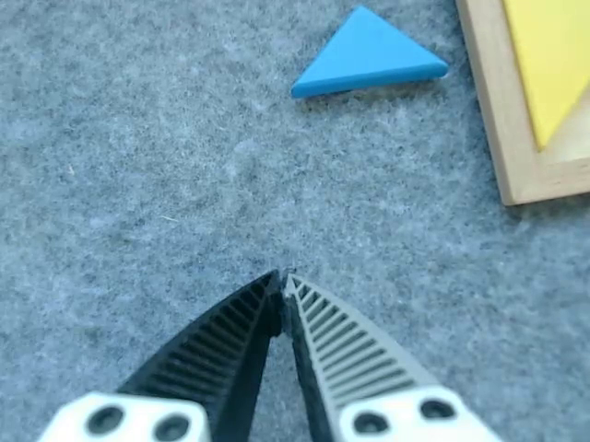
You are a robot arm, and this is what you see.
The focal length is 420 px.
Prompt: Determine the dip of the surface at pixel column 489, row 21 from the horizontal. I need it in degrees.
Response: about 2 degrees

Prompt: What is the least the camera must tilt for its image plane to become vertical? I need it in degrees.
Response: about 82 degrees

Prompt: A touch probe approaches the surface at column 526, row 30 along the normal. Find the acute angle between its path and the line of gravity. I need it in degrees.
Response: about 1 degree

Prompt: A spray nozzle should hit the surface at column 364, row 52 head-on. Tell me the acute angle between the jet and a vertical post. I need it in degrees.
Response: about 1 degree

